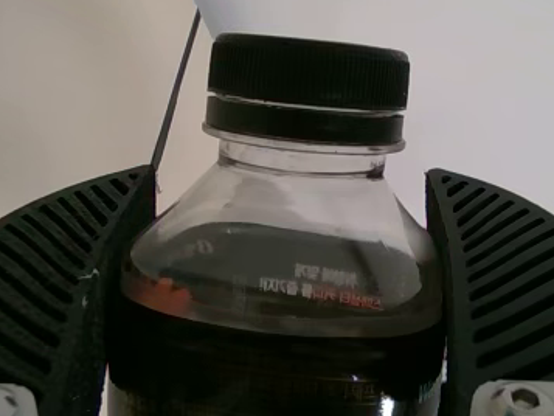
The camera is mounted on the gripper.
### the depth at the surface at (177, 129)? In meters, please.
0.692 m

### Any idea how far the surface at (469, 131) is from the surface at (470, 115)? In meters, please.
0.032 m

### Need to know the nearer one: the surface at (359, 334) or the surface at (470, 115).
The surface at (359, 334)

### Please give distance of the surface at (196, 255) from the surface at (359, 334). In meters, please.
0.029 m

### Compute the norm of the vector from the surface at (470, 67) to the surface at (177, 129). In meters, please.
0.338 m

